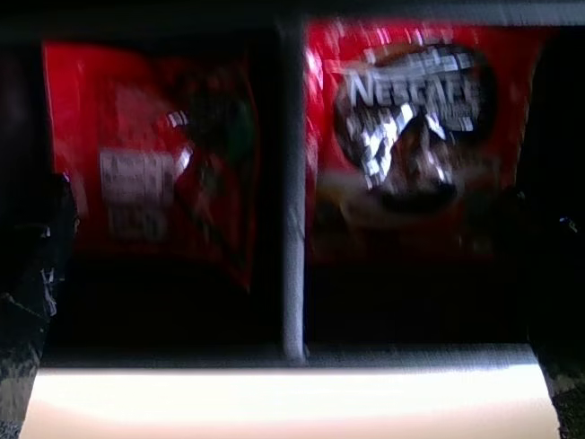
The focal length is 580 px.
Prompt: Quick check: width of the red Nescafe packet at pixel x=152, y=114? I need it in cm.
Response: 6.1 centimetres

